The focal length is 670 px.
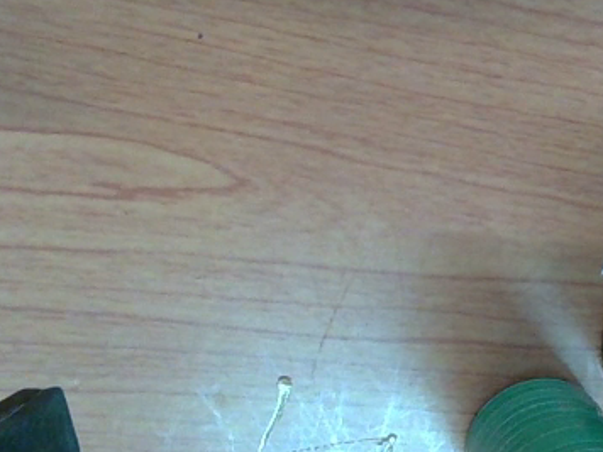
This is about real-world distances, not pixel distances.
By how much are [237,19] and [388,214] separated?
0.056 metres

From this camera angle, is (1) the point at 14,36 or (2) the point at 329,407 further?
(2) the point at 329,407

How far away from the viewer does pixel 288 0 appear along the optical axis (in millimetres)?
141

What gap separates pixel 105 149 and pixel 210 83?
2.7 cm

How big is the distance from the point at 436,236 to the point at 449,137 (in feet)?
0.079

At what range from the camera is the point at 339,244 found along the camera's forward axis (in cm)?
15.7

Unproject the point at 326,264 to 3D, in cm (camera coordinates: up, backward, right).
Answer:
(-0.9, -15.8, 0.6)

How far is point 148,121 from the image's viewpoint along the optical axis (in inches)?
5.73

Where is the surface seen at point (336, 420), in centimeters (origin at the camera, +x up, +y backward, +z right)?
(-4.9, -17.0, 0.9)

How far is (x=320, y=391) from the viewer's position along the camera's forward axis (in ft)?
0.549

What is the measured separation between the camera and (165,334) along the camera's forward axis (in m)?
0.159

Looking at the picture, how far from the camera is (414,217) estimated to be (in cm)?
15.7

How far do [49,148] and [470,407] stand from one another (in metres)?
0.120

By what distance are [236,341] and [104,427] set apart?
0.122 feet

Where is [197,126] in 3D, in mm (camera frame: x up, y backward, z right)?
(22, -147, -22)

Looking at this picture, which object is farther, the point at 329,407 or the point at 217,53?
the point at 329,407

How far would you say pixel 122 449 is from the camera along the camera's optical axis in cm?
16.6

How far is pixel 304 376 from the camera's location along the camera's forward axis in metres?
0.166

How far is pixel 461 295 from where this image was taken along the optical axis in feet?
0.538

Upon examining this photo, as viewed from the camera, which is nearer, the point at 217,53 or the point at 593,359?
the point at 217,53

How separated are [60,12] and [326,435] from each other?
0.116 metres
